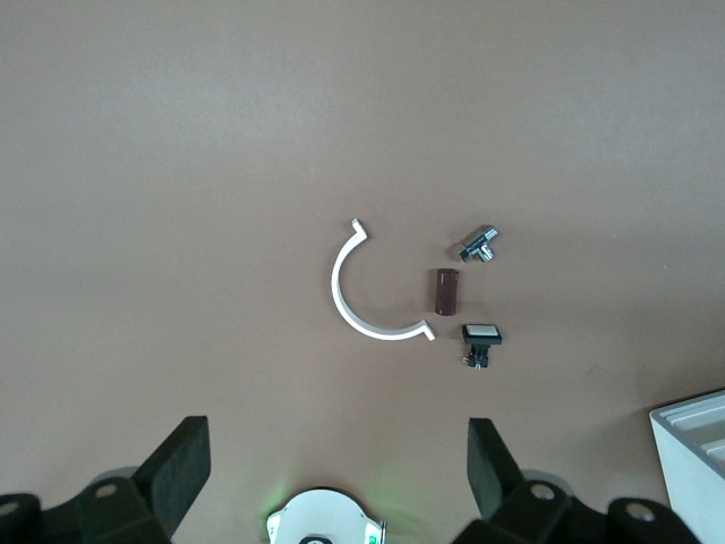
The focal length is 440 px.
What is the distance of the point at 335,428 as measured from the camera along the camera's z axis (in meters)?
0.686

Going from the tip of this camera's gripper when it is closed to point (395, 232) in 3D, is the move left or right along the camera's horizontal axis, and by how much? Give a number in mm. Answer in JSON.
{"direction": "right", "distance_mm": 51}

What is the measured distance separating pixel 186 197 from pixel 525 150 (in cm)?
46.0

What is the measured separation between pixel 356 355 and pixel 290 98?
36.8cm

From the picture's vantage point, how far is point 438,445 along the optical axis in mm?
688

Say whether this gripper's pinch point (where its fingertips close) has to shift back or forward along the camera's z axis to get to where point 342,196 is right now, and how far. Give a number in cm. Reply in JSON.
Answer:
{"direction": "forward", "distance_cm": 43.1}

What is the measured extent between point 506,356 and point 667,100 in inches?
15.51

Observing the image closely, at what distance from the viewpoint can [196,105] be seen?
1.876 ft

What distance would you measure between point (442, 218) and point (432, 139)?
0.103 metres

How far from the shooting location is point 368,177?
23.12 inches

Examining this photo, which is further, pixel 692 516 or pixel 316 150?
pixel 692 516

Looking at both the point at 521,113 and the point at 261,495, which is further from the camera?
the point at 261,495

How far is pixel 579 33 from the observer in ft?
1.752

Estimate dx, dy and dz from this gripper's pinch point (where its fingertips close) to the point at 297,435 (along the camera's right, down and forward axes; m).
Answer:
(-0.098, 0.189, 0.527)

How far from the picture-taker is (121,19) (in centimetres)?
54.9

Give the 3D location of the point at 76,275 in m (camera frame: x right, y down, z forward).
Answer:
(-0.424, -0.001, 0.637)

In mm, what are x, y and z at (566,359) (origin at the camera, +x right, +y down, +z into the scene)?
(296, 122, 644)

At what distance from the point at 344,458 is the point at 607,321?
17.68 inches

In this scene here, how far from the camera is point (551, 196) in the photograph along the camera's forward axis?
58.5cm

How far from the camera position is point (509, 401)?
0.664 m

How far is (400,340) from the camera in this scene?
2.116 feet

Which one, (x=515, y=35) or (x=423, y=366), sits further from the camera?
(x=423, y=366)

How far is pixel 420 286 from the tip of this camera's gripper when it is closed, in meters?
0.469

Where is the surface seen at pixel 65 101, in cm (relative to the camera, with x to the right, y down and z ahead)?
(-39.9, -23.2, 57.6)

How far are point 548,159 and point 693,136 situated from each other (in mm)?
184
